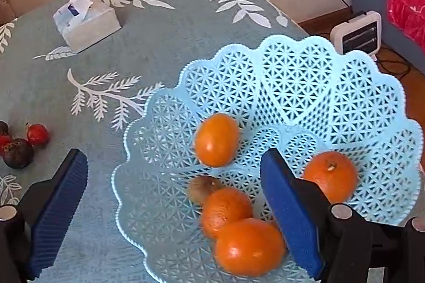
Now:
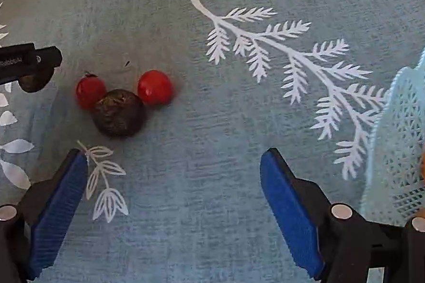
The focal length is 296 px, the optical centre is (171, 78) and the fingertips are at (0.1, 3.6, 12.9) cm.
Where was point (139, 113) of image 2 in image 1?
[29, 152]
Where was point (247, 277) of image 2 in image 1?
[84, 235]
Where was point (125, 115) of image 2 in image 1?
[20, 152]
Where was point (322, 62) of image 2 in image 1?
[141, 101]
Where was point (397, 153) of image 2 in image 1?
[169, 146]
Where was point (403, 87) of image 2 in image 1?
[162, 101]
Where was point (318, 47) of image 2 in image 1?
[141, 91]
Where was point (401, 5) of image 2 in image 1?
[214, 44]
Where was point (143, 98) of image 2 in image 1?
[31, 142]
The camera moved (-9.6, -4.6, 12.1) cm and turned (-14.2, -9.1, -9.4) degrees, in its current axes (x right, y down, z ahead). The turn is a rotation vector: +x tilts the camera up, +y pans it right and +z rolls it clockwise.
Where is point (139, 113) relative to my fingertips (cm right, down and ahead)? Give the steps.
In image 1: (29, 152)
Lens distortion: too large to triangulate
Estimated depth ≈ 21.5 cm
Right of the camera = (x - centre x) · depth / focal length = (139 - 171) · 21.5 / 296 = -2.3 cm
Down from the camera = (y - centre y) · depth / focal length = (113 - 78) · 21.5 / 296 = 2.5 cm
Offset = (right, down, depth) - fingertips = (-2.3, 2.5, 21.5) - (0.1, 3.6, 12.9) = (-2.4, -1.1, 8.6) cm
Between the fingers? no
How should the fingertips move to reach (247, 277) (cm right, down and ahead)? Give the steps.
In image 1: (84, 235)
Lens distortion: too large to triangulate
Estimated depth ≈ 13.3 cm
Right of the camera ≈ 4.2 cm
Down from the camera ≈ 11.0 cm
Offset = (right, down, depth) - fingertips = (4.2, 11.0, 13.3) - (0.1, 3.6, 12.9) = (4.1, 7.4, 0.4) cm
Between the fingers? no
